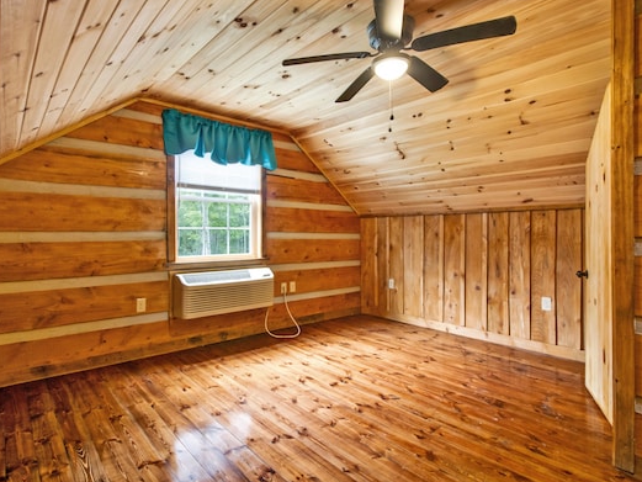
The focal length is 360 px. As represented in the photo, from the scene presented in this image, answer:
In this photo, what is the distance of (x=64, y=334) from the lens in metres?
2.70

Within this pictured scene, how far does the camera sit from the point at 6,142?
2.03 metres

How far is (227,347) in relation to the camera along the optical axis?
3474 mm

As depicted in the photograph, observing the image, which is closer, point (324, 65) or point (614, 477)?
point (614, 477)

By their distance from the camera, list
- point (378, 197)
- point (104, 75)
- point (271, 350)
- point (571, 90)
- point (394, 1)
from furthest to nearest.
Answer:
point (378, 197)
point (271, 350)
point (571, 90)
point (104, 75)
point (394, 1)

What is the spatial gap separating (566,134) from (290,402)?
2.72 meters

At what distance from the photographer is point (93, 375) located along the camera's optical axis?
2716 millimetres

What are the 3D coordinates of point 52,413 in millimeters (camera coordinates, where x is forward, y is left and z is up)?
(2138, 1644, -1053)

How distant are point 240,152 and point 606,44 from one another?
2.87m

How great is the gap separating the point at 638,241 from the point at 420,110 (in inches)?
70.2

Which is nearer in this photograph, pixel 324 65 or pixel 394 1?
pixel 394 1

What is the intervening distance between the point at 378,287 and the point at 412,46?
3392mm

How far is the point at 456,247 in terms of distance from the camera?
4.02m

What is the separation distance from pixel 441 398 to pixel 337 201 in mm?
2746

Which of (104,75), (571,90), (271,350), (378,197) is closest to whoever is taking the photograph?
(104,75)

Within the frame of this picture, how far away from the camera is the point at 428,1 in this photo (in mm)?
1776

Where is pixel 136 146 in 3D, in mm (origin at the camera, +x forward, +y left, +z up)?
(3030, 1617, 830)

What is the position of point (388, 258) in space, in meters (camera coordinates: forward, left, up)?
(4.63, -0.87, -0.22)

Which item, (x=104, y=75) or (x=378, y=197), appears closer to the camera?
(x=104, y=75)

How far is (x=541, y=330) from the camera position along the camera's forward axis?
3438 mm

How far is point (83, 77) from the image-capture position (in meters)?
1.63

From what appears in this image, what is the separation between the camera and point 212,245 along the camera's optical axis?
3595 millimetres

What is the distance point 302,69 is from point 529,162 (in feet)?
6.57
